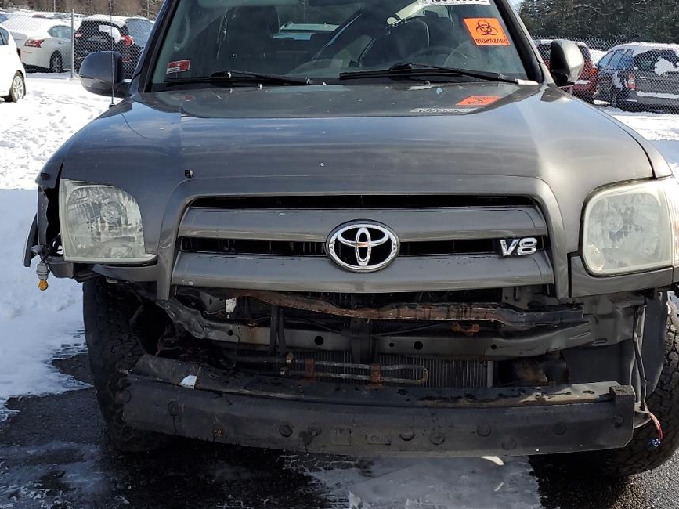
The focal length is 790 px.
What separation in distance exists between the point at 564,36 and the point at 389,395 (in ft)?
178

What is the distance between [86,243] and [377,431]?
101cm

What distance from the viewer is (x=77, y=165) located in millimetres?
2341

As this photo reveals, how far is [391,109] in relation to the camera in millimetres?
2674

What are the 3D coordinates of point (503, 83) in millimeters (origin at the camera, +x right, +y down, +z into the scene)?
(683, -713, 3272)

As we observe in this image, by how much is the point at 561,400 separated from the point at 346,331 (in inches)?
25.0

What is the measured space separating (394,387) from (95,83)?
8.28 ft

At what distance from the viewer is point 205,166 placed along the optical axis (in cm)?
224

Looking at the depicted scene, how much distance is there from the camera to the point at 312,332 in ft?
7.78

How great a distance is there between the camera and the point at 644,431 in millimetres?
2625

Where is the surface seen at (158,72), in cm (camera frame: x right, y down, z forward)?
(-82, -83, 350)

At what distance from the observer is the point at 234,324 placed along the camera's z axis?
2360 mm

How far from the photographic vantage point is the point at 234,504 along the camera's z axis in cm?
270

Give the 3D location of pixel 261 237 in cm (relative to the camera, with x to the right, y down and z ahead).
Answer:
(-22, -5, 217)

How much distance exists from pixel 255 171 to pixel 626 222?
42.5 inches

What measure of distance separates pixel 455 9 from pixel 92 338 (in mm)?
2199

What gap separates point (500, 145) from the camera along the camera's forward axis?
7.59 feet

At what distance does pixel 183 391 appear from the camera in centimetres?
224
